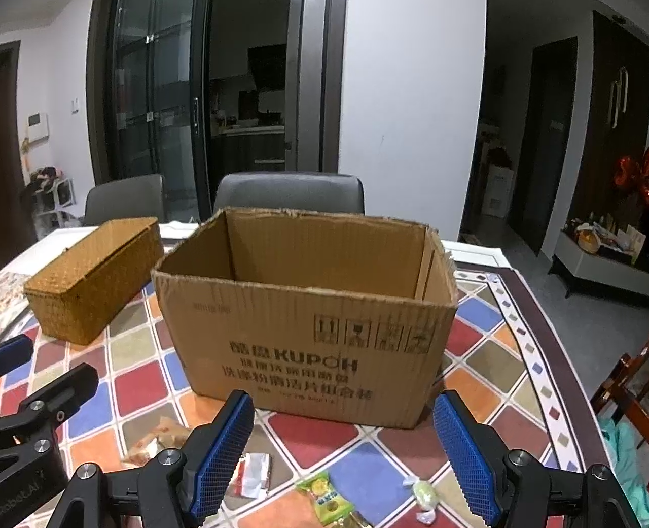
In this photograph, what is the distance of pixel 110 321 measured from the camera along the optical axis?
0.40 meters

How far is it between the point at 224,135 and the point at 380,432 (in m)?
3.64

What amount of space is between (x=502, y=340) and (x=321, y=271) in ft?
0.86

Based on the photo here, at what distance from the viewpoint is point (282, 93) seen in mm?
3277

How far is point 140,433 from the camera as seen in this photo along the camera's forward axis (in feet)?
0.80

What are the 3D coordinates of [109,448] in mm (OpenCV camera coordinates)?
(-225, 174, 220)

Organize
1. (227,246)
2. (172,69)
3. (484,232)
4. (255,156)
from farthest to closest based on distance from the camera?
(255,156)
(484,232)
(172,69)
(227,246)

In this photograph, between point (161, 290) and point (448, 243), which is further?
point (448, 243)

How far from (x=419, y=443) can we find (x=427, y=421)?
2.8cm

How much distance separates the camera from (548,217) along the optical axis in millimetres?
2200

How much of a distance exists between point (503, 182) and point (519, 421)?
3.39m

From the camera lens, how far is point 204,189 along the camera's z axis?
1618 mm

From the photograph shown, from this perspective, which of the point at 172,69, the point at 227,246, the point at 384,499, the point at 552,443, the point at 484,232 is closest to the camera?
the point at 384,499

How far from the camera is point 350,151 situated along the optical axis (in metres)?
1.32

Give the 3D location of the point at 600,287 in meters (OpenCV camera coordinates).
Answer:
(2.175, 0.087, 1.761)

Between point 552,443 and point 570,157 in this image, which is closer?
point 552,443

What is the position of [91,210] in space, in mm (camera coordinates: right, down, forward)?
(-812, -219, 860)

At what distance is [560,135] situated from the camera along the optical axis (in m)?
1.97

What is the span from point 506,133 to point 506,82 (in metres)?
0.68

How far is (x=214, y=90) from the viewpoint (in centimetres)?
327.7

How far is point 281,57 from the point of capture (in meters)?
2.95

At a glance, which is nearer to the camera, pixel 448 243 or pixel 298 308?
pixel 298 308

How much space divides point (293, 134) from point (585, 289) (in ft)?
7.67
